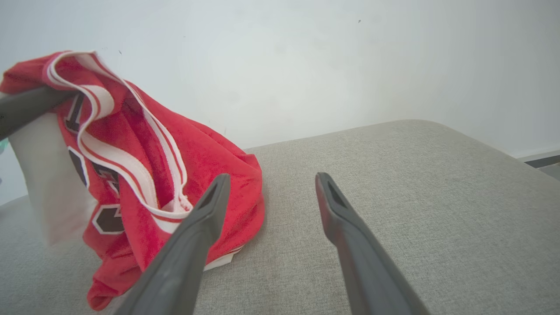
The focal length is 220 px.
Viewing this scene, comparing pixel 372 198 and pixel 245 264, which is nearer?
pixel 245 264

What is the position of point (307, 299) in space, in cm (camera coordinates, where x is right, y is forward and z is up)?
(2.1, 16.9, -10.0)

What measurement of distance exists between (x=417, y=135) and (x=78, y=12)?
2.545ft

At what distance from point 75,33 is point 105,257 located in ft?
1.966

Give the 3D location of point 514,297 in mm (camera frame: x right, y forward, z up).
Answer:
(167, 142, -88)

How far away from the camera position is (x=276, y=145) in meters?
0.427

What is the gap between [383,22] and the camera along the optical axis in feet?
1.588

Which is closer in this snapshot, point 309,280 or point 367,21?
point 309,280

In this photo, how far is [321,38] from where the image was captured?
1.635 ft

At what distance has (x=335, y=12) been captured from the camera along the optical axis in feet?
1.559

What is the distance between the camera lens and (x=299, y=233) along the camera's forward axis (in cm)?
22.1

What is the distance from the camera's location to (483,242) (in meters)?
0.181

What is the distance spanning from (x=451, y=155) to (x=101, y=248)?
1.421 feet

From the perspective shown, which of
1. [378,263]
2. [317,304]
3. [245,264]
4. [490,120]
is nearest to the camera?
[378,263]

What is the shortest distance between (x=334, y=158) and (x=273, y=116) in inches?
11.71

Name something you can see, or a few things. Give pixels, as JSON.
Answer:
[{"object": "garment", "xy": [144, 175]}]

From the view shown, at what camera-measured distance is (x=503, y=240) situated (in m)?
0.179

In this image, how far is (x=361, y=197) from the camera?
0.821ft
